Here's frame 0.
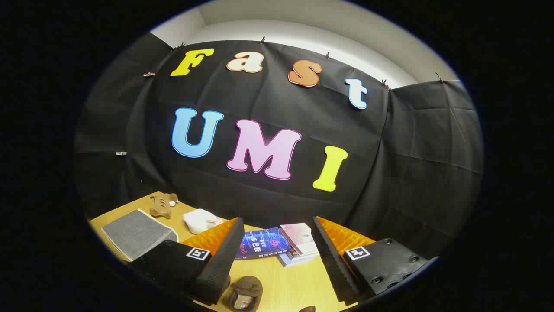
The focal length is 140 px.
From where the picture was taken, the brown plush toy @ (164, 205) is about 51.8 cm away.
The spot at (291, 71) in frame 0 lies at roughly 71.0 cm from the camera.
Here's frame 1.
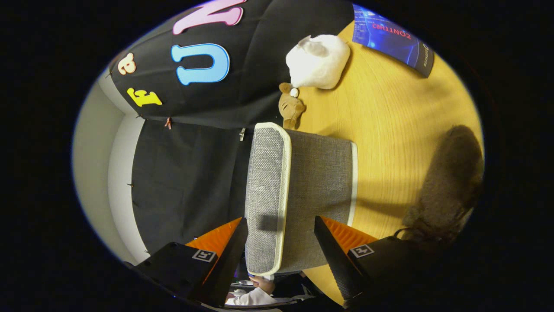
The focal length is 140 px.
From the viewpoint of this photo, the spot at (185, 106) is 81.2 cm away.
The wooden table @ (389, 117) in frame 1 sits 15.7 cm from the camera.
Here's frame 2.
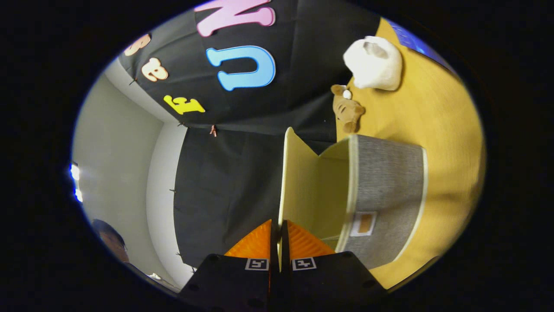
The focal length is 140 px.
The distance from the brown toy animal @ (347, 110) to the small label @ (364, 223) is 42.6 cm.
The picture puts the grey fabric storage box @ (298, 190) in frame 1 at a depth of 18.3 cm.
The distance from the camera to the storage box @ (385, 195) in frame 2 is 14.1 cm.
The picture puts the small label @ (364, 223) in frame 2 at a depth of 13.7 cm.
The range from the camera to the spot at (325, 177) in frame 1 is 20.2 cm.
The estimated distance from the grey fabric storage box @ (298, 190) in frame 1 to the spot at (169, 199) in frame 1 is 119.8 cm.
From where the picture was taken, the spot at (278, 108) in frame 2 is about 85.9 cm away.
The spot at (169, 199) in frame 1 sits 86.4 cm from the camera.
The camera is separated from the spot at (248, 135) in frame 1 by 106.6 cm.
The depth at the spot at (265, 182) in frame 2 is 104.2 cm.
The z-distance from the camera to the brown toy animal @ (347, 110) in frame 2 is 42.1 cm.
